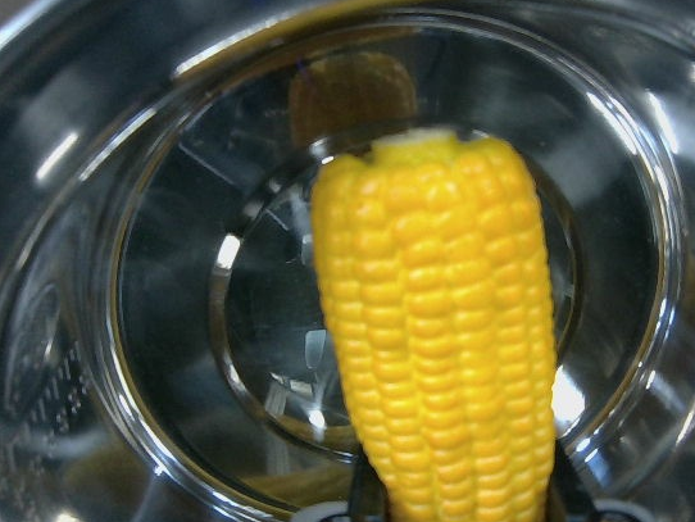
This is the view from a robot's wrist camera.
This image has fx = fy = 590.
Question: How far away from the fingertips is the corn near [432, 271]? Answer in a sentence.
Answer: The fingertips are 7.8 cm from the corn.

